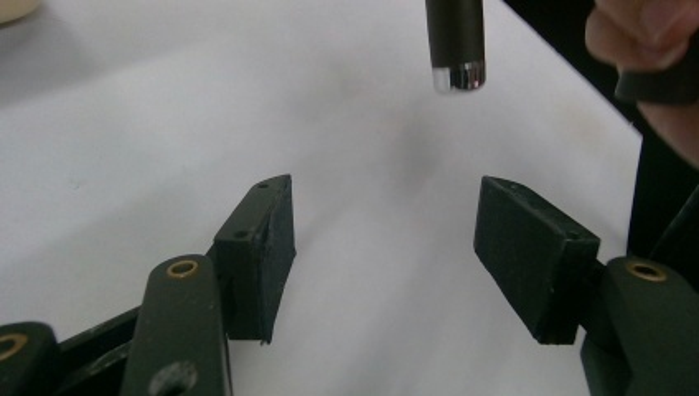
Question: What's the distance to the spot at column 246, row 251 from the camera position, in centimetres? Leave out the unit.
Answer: 7.1

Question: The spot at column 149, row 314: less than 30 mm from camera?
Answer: No

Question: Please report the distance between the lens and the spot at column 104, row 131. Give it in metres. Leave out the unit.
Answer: 0.134

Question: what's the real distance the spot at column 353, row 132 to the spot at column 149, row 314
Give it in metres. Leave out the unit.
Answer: 0.149

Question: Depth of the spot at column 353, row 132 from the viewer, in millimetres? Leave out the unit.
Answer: 191

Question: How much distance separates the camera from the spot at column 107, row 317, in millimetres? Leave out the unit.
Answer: 109

